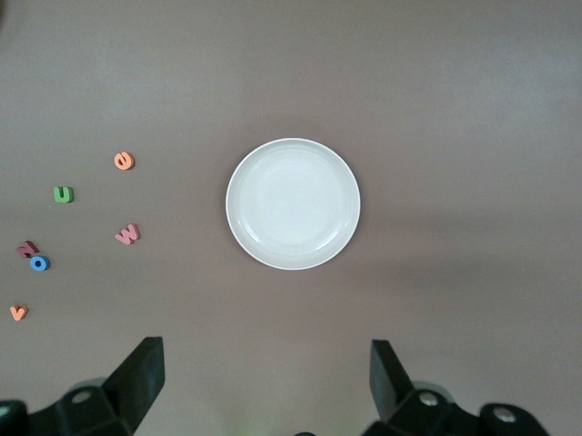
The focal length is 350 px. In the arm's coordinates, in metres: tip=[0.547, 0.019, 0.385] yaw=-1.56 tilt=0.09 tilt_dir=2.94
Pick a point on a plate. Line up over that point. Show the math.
Plate: pixel (292, 193)
Spot straight below the gripper: (288, 207)
Gap right in the picture ≈ 0.006 m
Gap up in the picture ≈ 0.023 m
Picture right, in the arm's axes = (cos(yaw), sin(yaw)) = (cos(-1.56), sin(-1.56)) = (0.011, -1.000)
Picture up, in the arm's axes = (-sin(yaw), cos(yaw)) = (1.000, 0.011)
Move = gap right × picture right + gap up × picture up = 0.006 × (0.011, -1.000) + 0.023 × (1.000, 0.011) = (0.023, -0.006) m
Goal = tip + move = (0.547, 0.019) + (0.023, -0.006) = (0.570, 0.013) m
Length of the move = √(0.023² + (-0.006)²) = 0.024 m
Lined up to begin with (within 0.02 m)? 0.024 ≥ 0.02, so no
